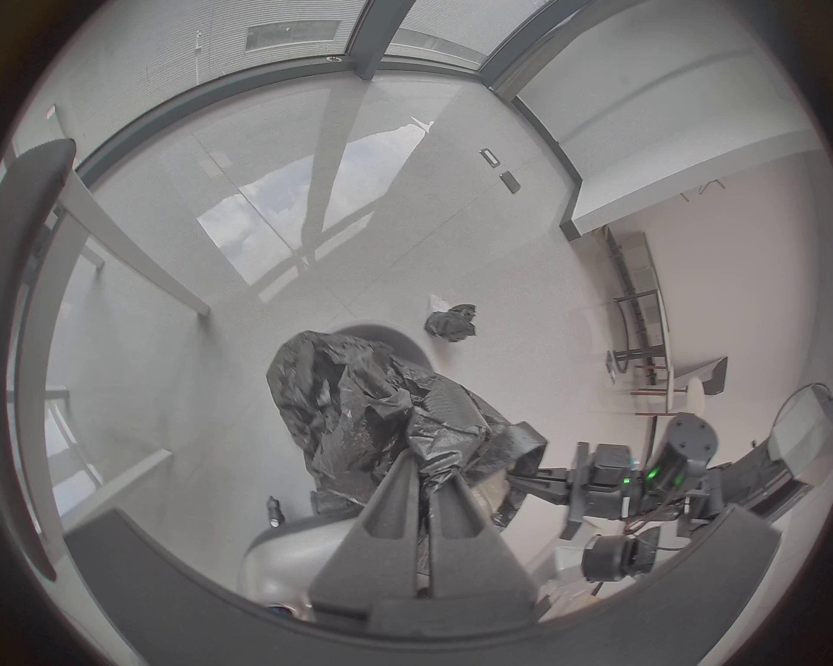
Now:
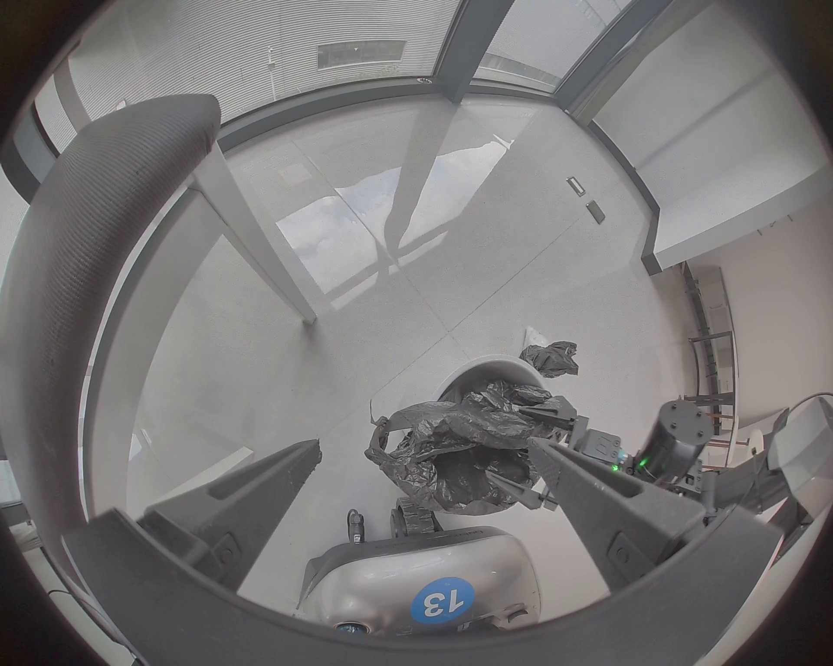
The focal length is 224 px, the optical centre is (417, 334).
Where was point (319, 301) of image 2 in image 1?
[219, 291]
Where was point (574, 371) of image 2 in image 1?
[472, 331]
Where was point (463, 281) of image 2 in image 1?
[360, 255]
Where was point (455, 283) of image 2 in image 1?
[351, 258]
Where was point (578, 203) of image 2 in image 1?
[491, 174]
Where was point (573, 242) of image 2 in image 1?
[484, 212]
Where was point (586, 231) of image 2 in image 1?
[498, 200]
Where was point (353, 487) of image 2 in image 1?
[270, 475]
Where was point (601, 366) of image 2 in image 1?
[518, 330]
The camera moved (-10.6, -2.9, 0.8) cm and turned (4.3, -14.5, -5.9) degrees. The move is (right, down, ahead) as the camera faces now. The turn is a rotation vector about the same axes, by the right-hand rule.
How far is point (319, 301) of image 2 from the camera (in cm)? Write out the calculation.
In image 1: (219, 291)
Lens distortion: too large to triangulate
Estimated depth: about 47.4 cm
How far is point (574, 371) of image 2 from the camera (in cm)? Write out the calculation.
In image 1: (472, 331)
Lens distortion: too large to triangulate
Estimated depth: about 41.8 cm
